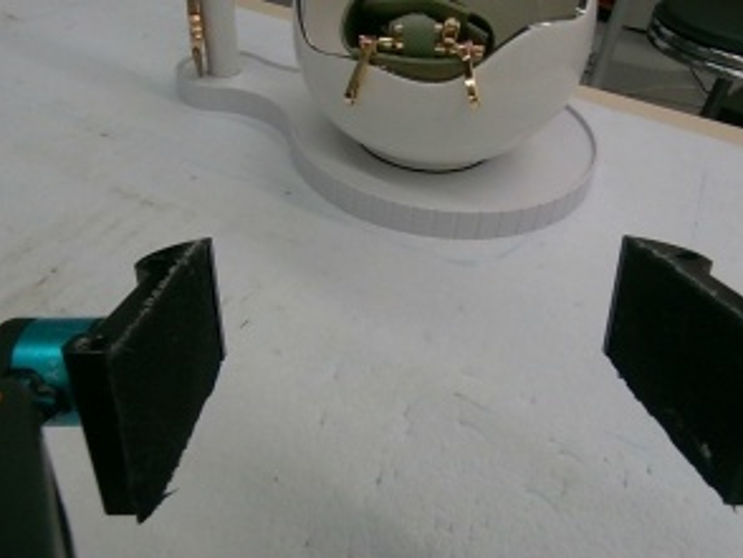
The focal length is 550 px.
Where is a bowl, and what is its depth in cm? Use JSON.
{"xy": [443, 87], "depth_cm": 20.9}
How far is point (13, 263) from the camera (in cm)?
22.4
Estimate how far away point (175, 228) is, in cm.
24.5
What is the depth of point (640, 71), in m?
1.992
